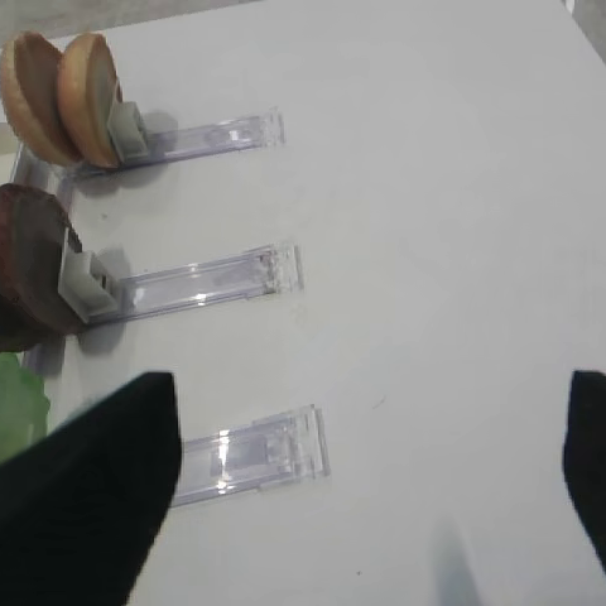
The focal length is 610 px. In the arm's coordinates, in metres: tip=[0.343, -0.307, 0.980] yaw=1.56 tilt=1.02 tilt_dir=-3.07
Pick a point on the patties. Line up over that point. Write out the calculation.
Patties: at (24, 264)
Going straight down, the gripper lands at: (422, 602)
Gap right in the picture ≈ -0.203 m
Gap up in the picture ≈ 0.154 m
Picture right, in the arm's axes = (cos(yaw), sin(yaw)) = (cos(1.56), sin(1.56)) = (0.011, 1.000)
Picture up, in the arm's axes = (-sin(yaw), cos(yaw)) = (-1.000, 0.011)
Move = gap right × picture right + gap up × picture up = -0.203 × (0.011, 1.000) + 0.154 × (-1.000, 0.011) = (-0.156, -0.201) m
Target = tip + move = (0.343, -0.307) + (-0.156, -0.201) = (0.187, -0.508) m
Length of the move = √((-0.156)² + (-0.201)²) = 0.254 m
Already lined up (within 0.02 m)? 0.254 ≥ 0.02, so no
